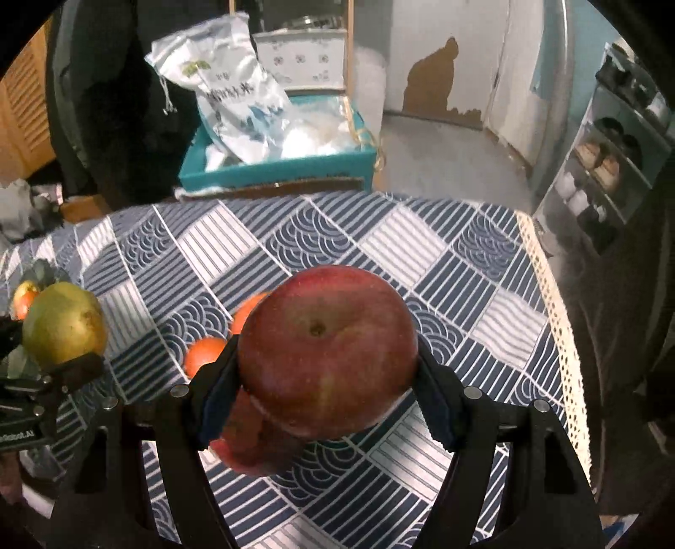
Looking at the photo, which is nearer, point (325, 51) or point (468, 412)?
point (468, 412)

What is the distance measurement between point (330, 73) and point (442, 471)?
742 mm

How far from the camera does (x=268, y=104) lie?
45.5 centimetres

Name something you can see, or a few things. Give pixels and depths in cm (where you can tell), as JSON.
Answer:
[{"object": "pear", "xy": [63, 330]}, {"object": "red apple", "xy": [327, 348], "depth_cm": 7.9}]

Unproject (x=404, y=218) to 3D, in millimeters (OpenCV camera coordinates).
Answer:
(87, -61, 276)

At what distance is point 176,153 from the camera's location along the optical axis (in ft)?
1.671

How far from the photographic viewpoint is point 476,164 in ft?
3.449

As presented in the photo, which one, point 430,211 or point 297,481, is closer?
point 297,481

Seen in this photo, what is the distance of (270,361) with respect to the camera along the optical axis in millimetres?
82

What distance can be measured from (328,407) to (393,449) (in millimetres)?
149

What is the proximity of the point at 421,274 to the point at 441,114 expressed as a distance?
5.066 feet

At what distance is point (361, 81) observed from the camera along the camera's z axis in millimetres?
768

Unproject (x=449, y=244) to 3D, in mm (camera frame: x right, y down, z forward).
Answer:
(139, -32, 270)

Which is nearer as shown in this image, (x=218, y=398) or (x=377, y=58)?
(x=218, y=398)

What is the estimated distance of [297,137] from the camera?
1.383 ft

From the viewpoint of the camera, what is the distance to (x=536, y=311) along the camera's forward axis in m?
0.210

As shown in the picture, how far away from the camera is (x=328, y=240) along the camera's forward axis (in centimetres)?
27.4

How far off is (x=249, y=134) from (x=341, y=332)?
1.552ft
